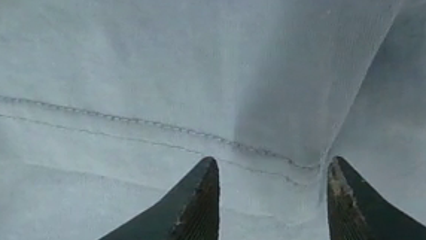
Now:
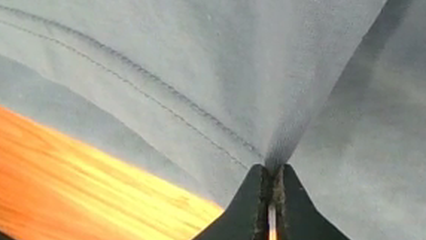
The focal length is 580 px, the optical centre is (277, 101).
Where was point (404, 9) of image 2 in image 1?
[425, 62]
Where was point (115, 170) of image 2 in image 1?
out of view
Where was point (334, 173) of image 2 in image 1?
out of view
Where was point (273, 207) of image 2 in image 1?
on the gripper
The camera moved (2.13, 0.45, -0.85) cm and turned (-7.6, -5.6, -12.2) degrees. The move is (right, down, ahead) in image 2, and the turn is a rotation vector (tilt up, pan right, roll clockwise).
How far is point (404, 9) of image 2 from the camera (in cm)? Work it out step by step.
In image 1: (425, 62)
Lens distortion: small
Without the rotation = (425, 62) rotated by (7.6, 5.6, 12.2) degrees = (503, 22)
Shift in x = 503 − 404 = 99 px
Pixels from centre = 503 − 277 = 226 px
Depth = (focal length × move right − pixels from centre × move ahead) ÷ shift = (580 × 2.13 − 226 × (-0.85)) ÷ 99 = (1235.4 − (-192.1)) ÷ 99 = 1427.5 ÷ 99 = 14.4 cm
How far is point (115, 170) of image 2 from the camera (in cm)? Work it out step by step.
In image 1: out of view, so can't triangulate
Estimated depth ≈ 23.6 cm
